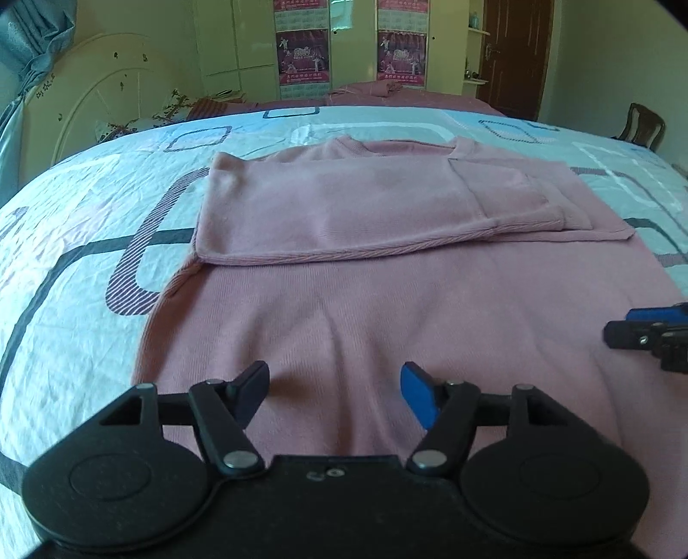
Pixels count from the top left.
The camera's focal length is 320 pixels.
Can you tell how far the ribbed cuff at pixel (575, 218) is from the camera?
About 26.3 cm.
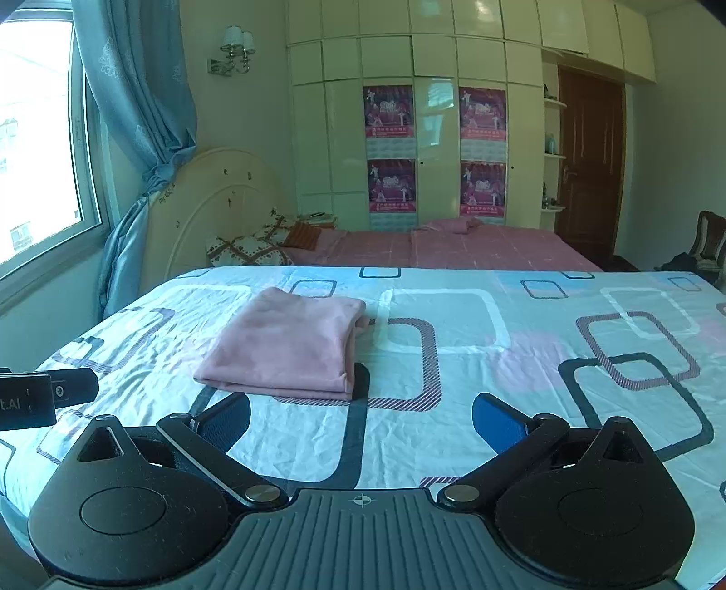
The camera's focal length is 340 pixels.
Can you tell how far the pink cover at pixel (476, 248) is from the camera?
About 175.0 cm.
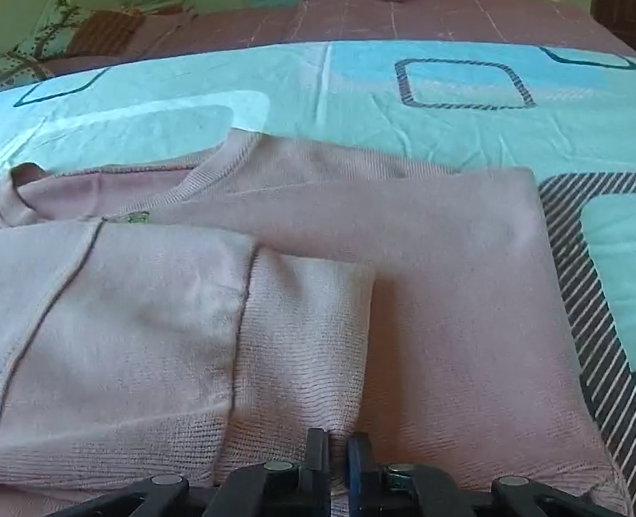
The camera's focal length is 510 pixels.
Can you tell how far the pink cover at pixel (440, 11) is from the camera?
About 141.3 cm.
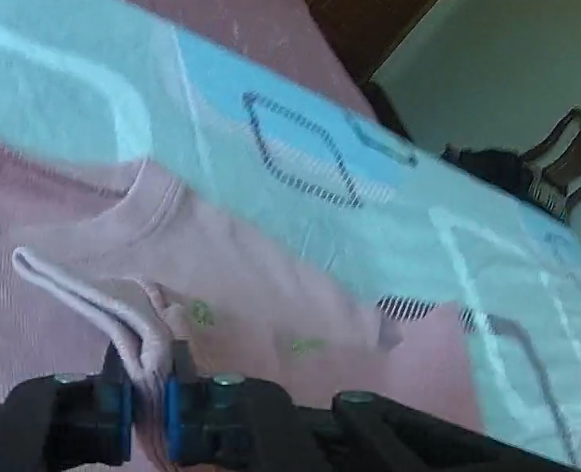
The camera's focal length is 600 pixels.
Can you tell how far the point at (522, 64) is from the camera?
About 290.2 cm.
